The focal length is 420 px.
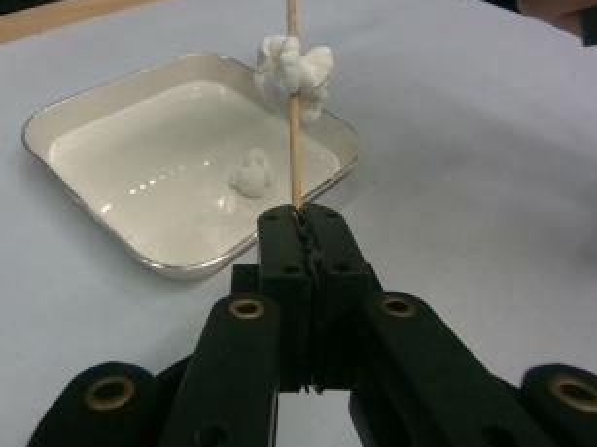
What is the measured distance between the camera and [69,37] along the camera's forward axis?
0.326 m

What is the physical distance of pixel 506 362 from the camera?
0.624ft

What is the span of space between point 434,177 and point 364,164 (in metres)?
0.043

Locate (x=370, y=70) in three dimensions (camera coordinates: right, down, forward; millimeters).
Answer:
(57, -122, 347)

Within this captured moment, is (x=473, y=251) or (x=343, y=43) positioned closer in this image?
(x=473, y=251)

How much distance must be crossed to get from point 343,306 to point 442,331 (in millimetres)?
17

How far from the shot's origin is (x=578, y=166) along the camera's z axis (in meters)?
0.297

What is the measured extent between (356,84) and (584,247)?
184 mm

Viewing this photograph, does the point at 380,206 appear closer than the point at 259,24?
Yes

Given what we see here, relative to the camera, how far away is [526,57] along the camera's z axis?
1.305ft

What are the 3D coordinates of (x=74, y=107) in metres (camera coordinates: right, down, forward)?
(-0.135, -0.070, 0.243)

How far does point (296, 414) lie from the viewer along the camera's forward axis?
16.1 cm

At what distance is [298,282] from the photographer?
0.077 meters

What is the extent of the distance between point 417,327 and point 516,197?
228 mm

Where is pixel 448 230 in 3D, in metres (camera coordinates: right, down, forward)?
(0.081, 0.004, 0.239)

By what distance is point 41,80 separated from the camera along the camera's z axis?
28.2cm

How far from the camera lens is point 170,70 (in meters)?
0.285

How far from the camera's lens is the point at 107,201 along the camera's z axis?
0.215 m

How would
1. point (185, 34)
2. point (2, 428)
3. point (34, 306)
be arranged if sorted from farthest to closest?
point (185, 34), point (34, 306), point (2, 428)

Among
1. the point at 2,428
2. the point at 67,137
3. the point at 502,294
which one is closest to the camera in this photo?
the point at 2,428

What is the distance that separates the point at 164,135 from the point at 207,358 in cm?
22.3

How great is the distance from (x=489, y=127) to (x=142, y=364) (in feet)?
0.910

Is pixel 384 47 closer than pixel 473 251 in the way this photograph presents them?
No
